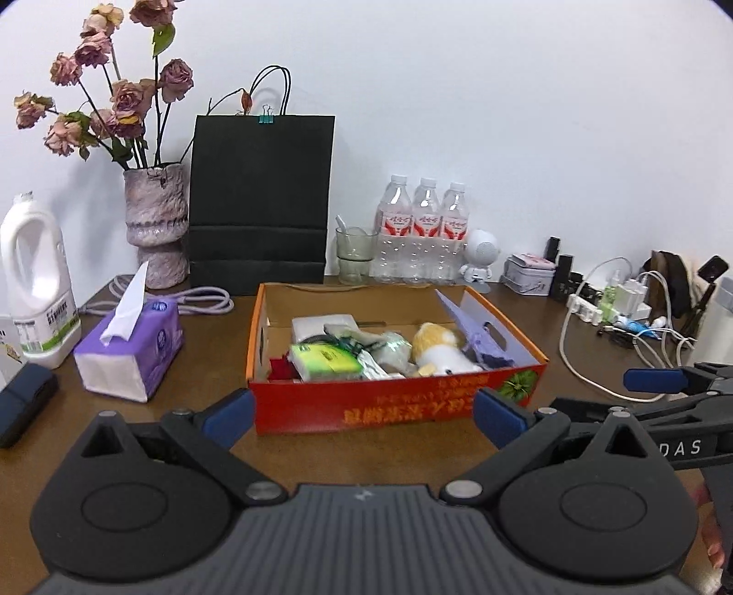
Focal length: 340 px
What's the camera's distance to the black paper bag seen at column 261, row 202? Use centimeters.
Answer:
Approximately 55.7 cm.
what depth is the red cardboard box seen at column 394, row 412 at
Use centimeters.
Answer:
Approximately 33.3 cm.
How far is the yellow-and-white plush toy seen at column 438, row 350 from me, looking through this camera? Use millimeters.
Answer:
Approximately 400 mm.
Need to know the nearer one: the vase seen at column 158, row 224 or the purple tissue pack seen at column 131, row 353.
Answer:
The purple tissue pack.
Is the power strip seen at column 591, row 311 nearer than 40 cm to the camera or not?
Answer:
No.
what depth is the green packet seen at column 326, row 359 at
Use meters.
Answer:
Approximately 0.346 m.
